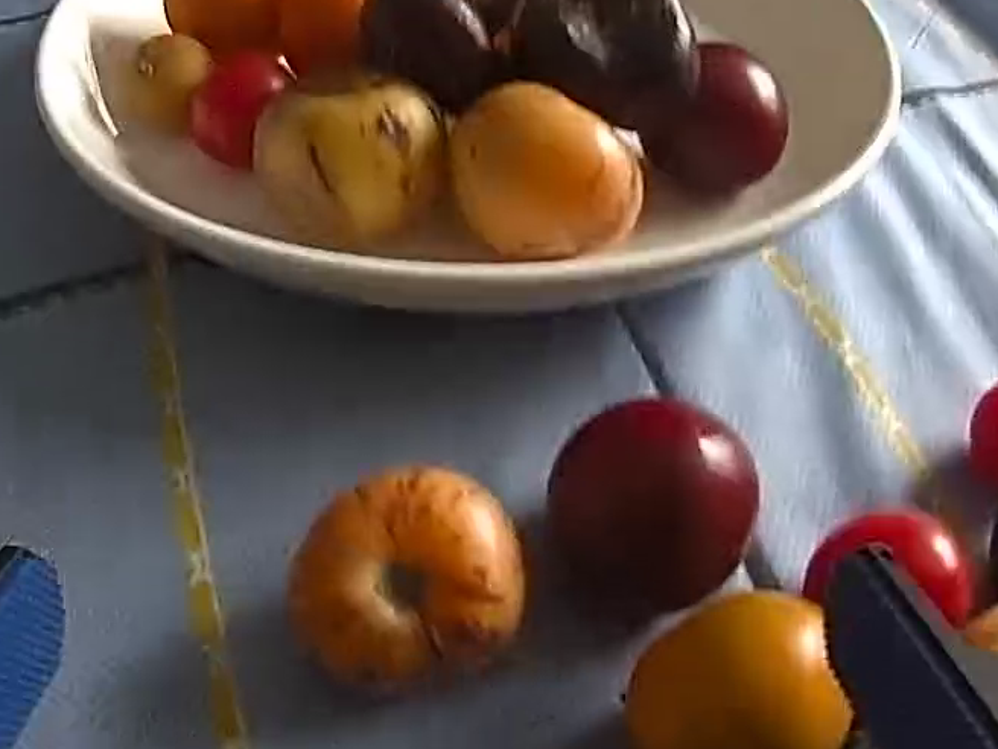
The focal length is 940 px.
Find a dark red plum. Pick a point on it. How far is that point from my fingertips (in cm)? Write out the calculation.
Where the fingertips would meet: at (440, 543), depth ≈ 13.1 cm
Dark red plum: at (653, 500), depth ≈ 15.2 cm
Ahead = object depth - fingertip depth = 15.2 - 13.1 = 2.1 cm
Right of the fingertips ≈ 3.6 cm
Down from the fingertips ≈ -0.1 cm
Straight-line distance = sqrt(ahead^2 + right^2 + down^2) = sqrt(2.1^2 + 3.6^2 + (-0.1)^2) = 4.2 cm
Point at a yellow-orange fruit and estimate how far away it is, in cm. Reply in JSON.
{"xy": [737, 704], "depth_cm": 12.7}
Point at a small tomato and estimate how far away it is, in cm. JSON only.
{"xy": [238, 104], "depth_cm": 22.8}
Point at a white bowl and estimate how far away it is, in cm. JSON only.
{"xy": [820, 25], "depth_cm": 27.6}
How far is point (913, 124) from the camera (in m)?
0.28
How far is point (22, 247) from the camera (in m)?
0.24
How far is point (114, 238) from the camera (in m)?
0.24
